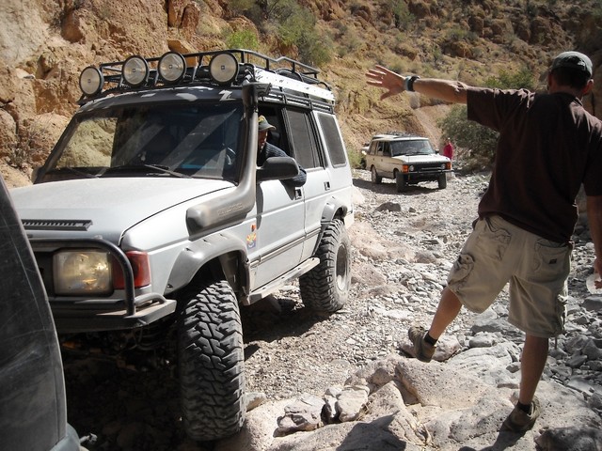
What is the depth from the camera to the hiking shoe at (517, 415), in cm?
293.0
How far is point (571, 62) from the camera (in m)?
2.740
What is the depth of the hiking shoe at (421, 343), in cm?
333.0
